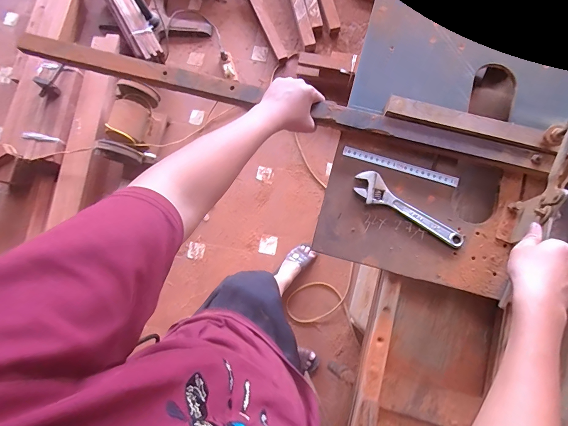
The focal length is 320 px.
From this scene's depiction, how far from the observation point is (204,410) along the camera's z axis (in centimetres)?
25.9

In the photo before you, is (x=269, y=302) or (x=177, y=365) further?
(x=269, y=302)

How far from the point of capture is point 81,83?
141.6cm

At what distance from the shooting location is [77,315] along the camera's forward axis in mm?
187

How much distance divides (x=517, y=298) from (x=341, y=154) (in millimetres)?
328

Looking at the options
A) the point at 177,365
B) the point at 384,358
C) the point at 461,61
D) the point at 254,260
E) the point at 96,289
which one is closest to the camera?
the point at 96,289

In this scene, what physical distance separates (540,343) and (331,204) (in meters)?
0.320

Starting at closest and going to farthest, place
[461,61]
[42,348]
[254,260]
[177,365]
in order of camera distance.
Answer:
[42,348]
[177,365]
[461,61]
[254,260]

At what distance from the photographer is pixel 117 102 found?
132.5 centimetres

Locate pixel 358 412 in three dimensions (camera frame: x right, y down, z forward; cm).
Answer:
(11.8, 31.2, 49.4)

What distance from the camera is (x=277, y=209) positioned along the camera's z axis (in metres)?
1.405

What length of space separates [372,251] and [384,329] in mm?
128

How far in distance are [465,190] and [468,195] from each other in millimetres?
11

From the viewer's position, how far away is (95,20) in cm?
168.9

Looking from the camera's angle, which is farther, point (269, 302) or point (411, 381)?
point (269, 302)

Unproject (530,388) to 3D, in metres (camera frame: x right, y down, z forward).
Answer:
(0.236, 0.168, 0.295)

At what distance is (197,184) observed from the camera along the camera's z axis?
0.337m

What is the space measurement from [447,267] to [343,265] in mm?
830

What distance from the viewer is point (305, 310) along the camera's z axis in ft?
4.310

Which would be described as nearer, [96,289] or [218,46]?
[96,289]

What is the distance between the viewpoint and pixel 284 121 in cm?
49.2

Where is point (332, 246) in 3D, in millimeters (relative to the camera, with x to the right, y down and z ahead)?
(81, 55, 522)

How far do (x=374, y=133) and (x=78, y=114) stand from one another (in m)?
1.347
